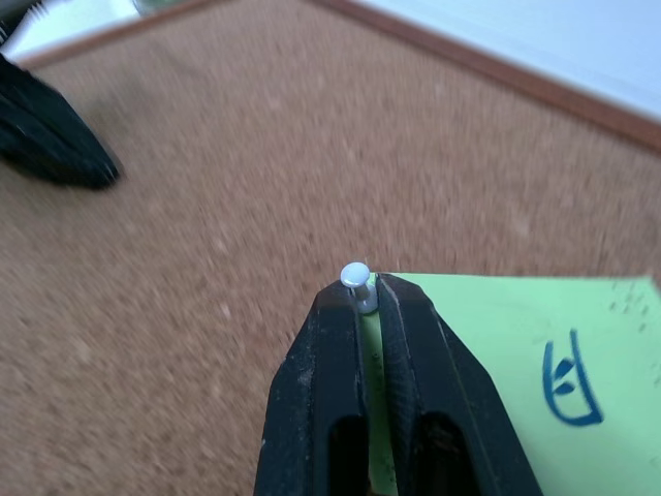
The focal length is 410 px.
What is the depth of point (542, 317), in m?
0.106
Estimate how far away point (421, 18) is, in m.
0.256
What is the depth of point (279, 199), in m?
0.144
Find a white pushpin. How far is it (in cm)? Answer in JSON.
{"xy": [354, 276], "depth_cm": 9.8}
